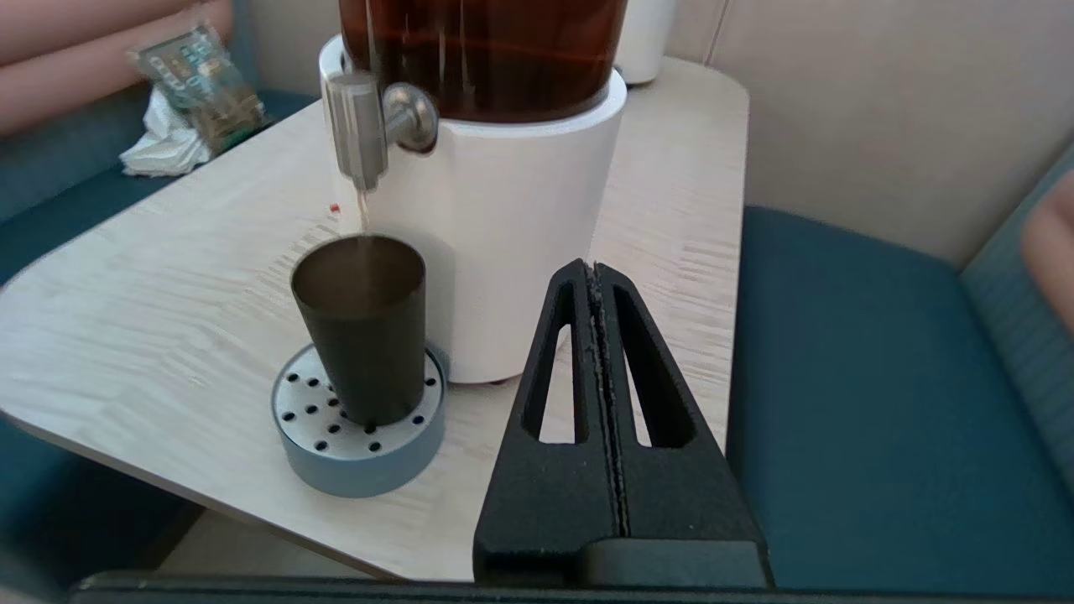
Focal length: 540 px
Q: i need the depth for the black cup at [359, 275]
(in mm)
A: Roughly 337 mm.
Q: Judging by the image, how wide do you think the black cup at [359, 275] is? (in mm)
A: Roughly 65 mm.
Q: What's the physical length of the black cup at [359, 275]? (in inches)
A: Roughly 4.9 in.
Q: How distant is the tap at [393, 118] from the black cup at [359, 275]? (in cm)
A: Roughly 9.9 cm.
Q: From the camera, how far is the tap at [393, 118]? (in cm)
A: Roughly 29.4 cm.
